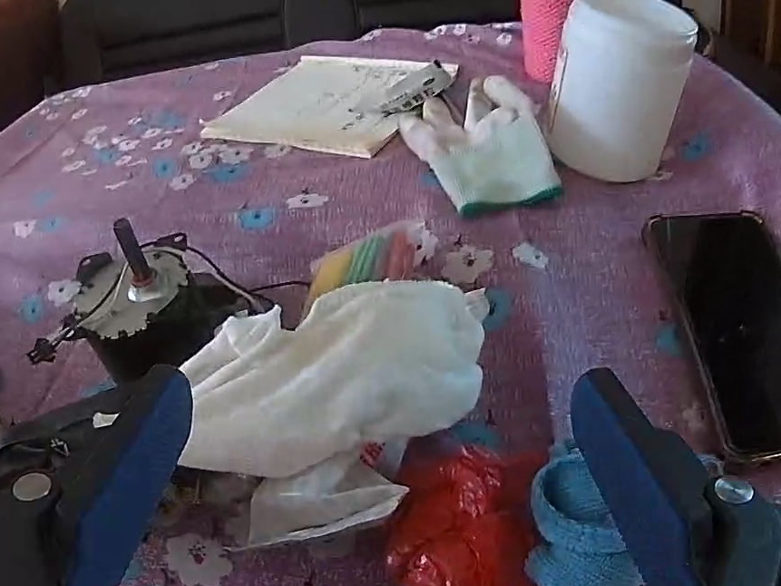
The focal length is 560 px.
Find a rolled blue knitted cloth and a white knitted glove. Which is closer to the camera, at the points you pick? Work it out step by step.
Rolled blue knitted cloth: at (571, 538), depth ≈ 13.1 cm
White knitted glove: at (489, 157), depth ≈ 33.7 cm
Comparison: 13.1 < 33.7
Answer: rolled blue knitted cloth
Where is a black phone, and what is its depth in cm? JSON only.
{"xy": [752, 329], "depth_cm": 21.4}
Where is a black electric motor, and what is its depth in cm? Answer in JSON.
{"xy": [143, 309], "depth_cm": 22.2}
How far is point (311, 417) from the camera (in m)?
0.153
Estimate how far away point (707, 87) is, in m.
0.362
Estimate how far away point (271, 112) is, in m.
0.512
